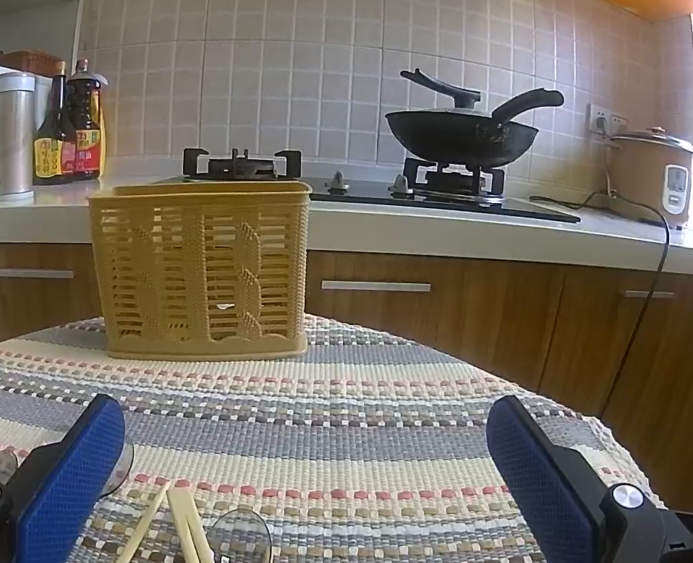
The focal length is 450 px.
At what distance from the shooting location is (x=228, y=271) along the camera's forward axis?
13.79 inches

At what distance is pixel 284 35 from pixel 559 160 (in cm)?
84.3

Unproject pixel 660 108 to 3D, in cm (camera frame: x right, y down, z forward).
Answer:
(106.8, -56.9, 113.7)

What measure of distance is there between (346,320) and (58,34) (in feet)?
3.482

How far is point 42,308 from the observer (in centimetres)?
52.4

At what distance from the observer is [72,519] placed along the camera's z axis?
70 mm

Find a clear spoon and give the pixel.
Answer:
[241, 538]

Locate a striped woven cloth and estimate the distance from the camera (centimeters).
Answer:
(383,462), 26.5 centimeters

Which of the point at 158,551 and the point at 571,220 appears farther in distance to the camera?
the point at 571,220

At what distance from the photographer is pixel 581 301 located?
0.643 m

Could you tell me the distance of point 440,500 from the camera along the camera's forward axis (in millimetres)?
233

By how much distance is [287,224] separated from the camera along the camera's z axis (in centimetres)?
34.9

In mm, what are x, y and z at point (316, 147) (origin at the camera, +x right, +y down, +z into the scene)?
(-72, -336, 1084)

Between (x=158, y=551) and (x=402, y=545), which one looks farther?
(x=402, y=545)

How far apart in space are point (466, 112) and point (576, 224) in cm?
27.8

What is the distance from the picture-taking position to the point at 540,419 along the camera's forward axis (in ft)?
0.988

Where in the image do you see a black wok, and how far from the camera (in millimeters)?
(462, 133), 740 millimeters

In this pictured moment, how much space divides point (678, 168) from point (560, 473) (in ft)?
3.950

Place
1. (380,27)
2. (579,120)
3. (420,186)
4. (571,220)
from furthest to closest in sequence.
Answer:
(579,120) > (380,27) > (420,186) > (571,220)

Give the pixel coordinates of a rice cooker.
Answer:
[654, 176]

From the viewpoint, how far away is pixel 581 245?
0.593 m
